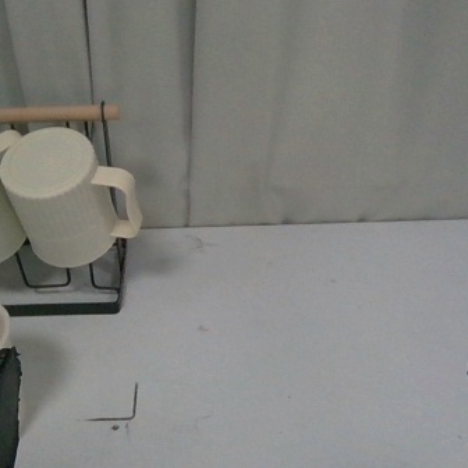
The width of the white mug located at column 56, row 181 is 8.9 centimetres.
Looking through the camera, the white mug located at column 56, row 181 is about 41.6 centimetres away.
